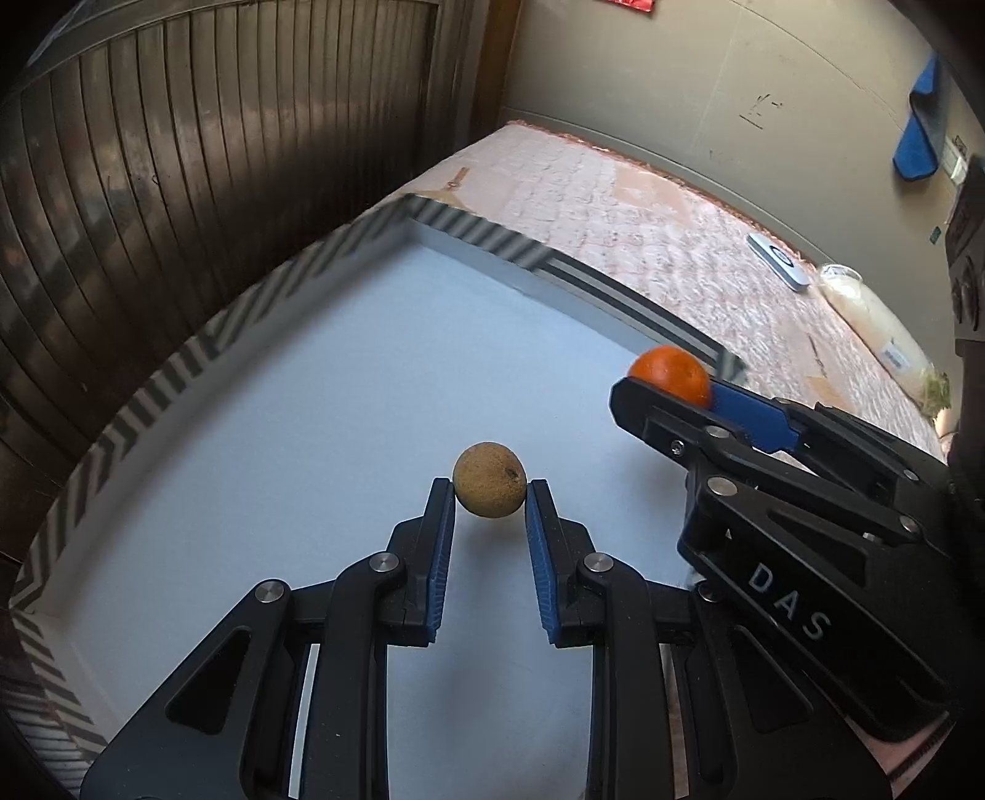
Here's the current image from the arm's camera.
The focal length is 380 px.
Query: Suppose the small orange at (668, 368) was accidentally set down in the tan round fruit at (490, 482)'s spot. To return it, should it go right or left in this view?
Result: right
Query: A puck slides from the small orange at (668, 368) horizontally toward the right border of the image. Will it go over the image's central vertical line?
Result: no
